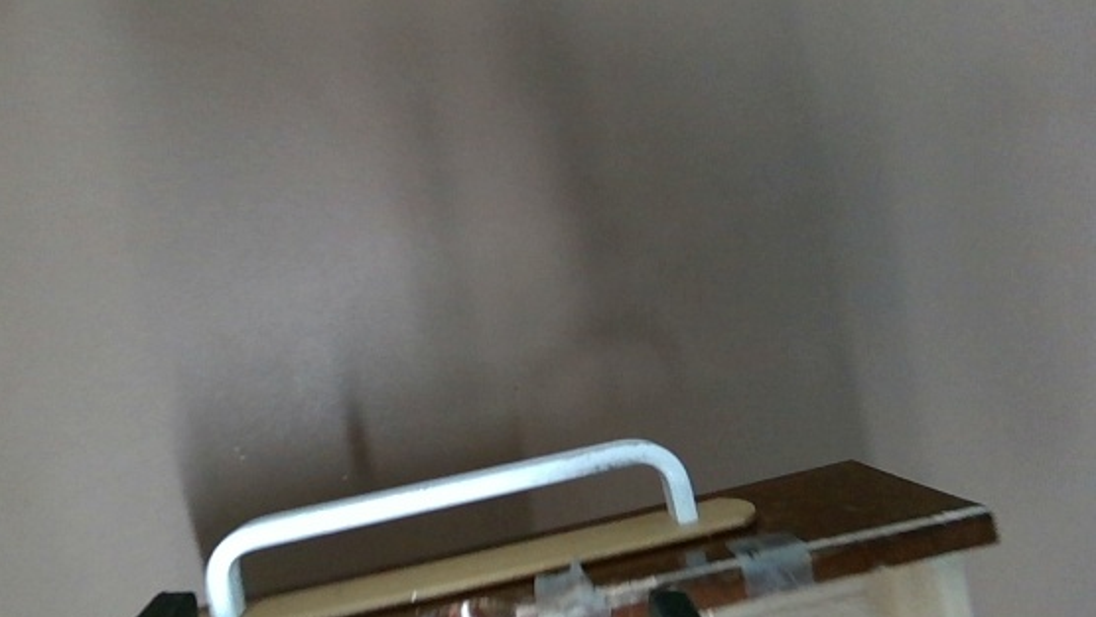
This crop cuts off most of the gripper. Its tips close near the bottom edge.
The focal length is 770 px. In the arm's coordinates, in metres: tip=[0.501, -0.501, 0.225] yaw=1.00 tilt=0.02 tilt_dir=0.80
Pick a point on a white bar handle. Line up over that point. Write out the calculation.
White bar handle: at (357, 511)
Spot straight below the gripper: (442, 399)
Offset right in the picture ≈ -0.029 m
Offset up in the picture ≈ -0.015 m
Picture right, in the arm's axes = (cos(yaw), sin(yaw)) = (cos(1.00), sin(1.00)) = (0.540, 0.841)
Picture up, in the arm's axes = (-sin(yaw), cos(yaw)) = (-0.841, 0.540)
Move = offset right × picture right + offset up × picture up = -0.029 × (0.540, 0.841) + (-0.015) × (-0.841, 0.540) = (-0.003, -0.032) m
Goal = tip + move = (0.501, -0.501) + (-0.003, -0.032) = (0.498, -0.533) m
Length of the move = √((-0.003)² + (-0.032)²) = 0.032 m
Already lined up (within 0.02 m)? 0.032 ≥ 0.02, so no
